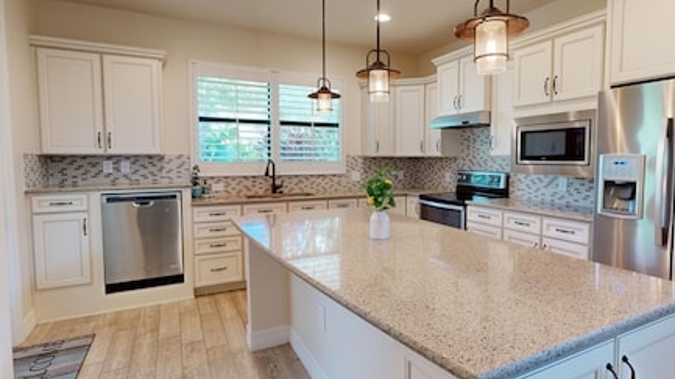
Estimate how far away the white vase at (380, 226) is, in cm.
208.6
